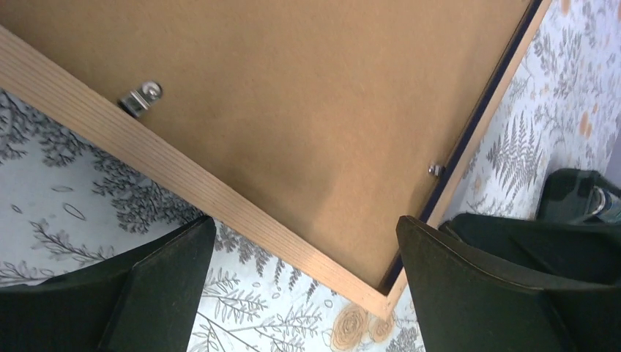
the small metal clip near (140,98) overall length: 16 millimeters
depth at the small metal clip near (140,98): 118 millimeters
